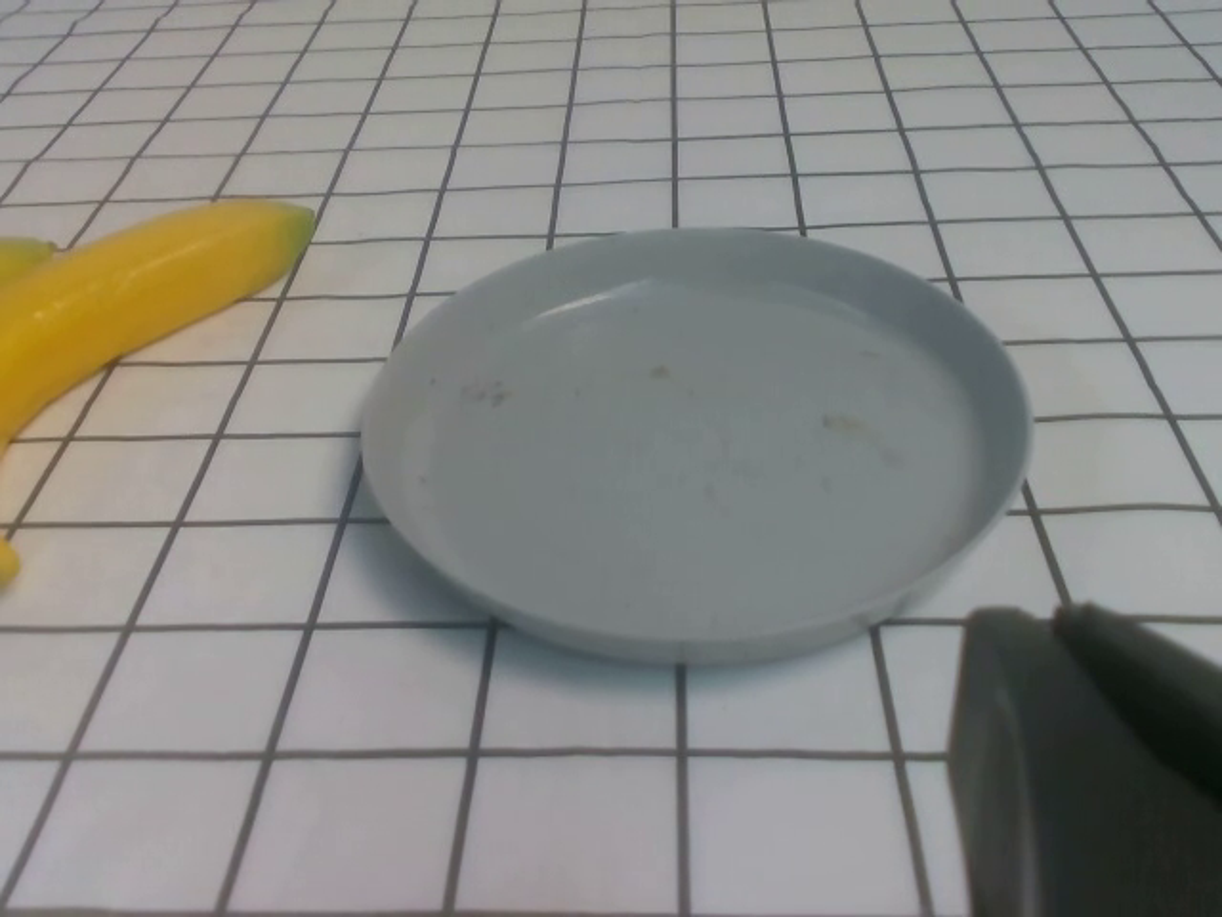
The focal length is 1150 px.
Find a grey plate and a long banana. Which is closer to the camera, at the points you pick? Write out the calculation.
Grey plate: at (680, 444), depth ≈ 34.5 cm
Long banana: at (117, 295), depth ≈ 38.1 cm
Compare the depths: 34.5 < 38.1
Closer: grey plate
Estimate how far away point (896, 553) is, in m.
0.304
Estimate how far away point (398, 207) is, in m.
0.469
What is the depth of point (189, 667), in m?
0.294
